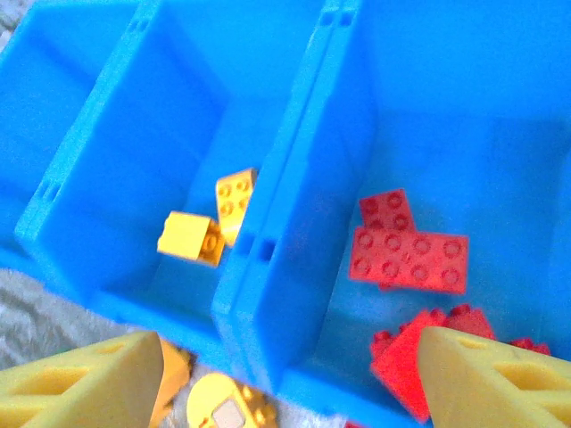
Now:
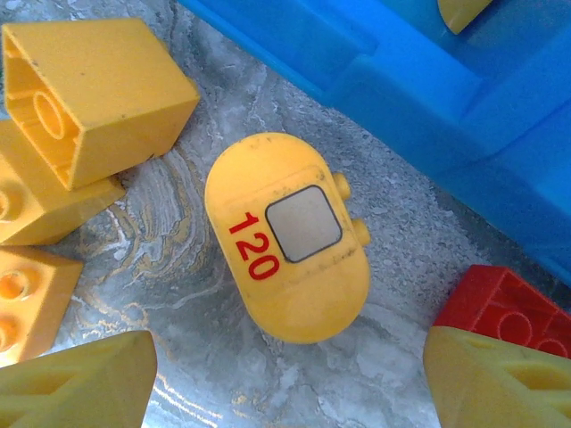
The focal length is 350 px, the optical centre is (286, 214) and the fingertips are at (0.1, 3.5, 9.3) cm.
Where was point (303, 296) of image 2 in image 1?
out of view
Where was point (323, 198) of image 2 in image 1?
[234, 405]
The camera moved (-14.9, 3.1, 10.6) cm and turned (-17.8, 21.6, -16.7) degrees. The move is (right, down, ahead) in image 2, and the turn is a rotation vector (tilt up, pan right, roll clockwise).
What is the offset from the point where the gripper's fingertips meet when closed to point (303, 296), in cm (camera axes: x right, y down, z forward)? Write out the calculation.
In image 1: out of view, so can't triangulate
Depth ≈ 10.0 cm
Right of the camera = (x − centre x) × depth ÷ focal length = (303 − 286) × 10.0 ÷ 350 = 0.5 cm
Down from the camera = (y − centre y) × depth ÷ focal length = (296 − 214) × 10.0 ÷ 350 = 2.3 cm
From the fingertips = (right, down, depth) − fingertips = (0.5, 2.3, 10.0) − (0.1, 3.5, 9.3) = (0.4, -1.2, 0.7) cm
Would closing now pinch that exact spot? maybe
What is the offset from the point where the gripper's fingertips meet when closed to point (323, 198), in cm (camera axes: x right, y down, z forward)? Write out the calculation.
In image 1: (234, 405)
Lens distortion: small
Corrected for the turn = (234, 405) rotated by (17.8, -21.6, 16.7) degrees = (56, 257)
Parallax in x = 56 − 323 = -267 px
Pixels from centre = 56 − 286 = -230 px
Depth = (focal length × move right − pixels from centre × move ahead) ÷ parallax = (350 × (-14.9) − (-230) × 10.6) ÷ (-267) = (-5215 − (-2438)) ÷ (-267) = -2777 ÷ (-267) = 10.4 cm
Right of the camera = (x − centre x) × depth ÷ focal length = (323 − 286) × 10.4 ÷ 350 = 1.1 cm
Down from the camera = (y − centre y) × depth ÷ focal length = (198 − 214) × 10.4 ÷ 350 = -0.5 cm
From the fingertips = (right, down, depth) − fingertips = (1.1, -0.5, 10.4) − (0.1, 3.5, 9.3) = (1.0, -4.0, 1.1) cm
Would closing now pinch that exact spot? no
